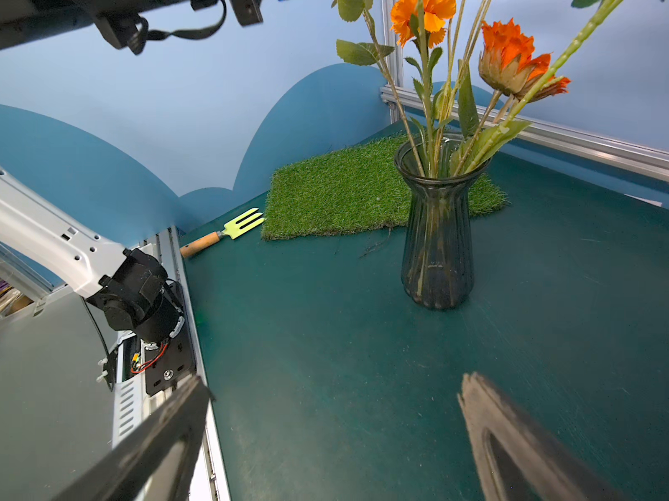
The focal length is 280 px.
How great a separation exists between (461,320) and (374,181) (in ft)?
1.25

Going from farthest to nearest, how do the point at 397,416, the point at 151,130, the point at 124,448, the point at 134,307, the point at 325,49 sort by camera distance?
the point at 325,49
the point at 151,130
the point at 134,307
the point at 397,416
the point at 124,448

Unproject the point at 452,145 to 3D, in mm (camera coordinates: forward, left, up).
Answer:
(330, -139, 116)

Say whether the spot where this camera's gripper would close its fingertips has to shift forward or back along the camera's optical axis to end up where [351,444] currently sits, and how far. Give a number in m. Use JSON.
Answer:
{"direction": "forward", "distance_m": 0.235}

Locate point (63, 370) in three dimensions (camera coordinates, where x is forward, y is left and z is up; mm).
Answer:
(486, 473, -196)

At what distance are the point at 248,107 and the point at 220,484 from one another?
27.37 inches

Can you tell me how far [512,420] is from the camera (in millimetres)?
75

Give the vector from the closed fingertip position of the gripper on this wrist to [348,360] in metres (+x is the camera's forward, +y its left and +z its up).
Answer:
(0.305, -0.021, -0.096)

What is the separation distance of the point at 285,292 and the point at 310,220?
0.19 m

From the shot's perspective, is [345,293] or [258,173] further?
[258,173]

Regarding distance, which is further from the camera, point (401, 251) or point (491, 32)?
point (401, 251)

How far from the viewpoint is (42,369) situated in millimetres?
497

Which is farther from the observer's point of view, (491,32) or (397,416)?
(397,416)

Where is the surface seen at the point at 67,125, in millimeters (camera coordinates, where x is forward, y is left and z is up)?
(536, 530, 232)

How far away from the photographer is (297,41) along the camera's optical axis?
0.68m

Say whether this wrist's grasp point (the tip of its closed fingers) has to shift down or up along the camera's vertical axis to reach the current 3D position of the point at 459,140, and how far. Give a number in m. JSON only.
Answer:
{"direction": "up", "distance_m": 0.167}

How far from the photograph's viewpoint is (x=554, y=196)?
541mm

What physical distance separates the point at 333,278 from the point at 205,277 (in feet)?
0.91

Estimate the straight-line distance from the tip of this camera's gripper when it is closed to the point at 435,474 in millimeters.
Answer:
284

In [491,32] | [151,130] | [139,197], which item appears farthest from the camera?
[139,197]

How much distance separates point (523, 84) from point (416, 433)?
0.35m

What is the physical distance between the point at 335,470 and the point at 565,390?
0.893 ft

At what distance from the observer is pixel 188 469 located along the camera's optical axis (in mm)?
86

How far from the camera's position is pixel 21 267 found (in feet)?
1.96

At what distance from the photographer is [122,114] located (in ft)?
1.88

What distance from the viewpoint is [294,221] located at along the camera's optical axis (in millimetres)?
643

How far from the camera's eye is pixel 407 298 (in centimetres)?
45.2
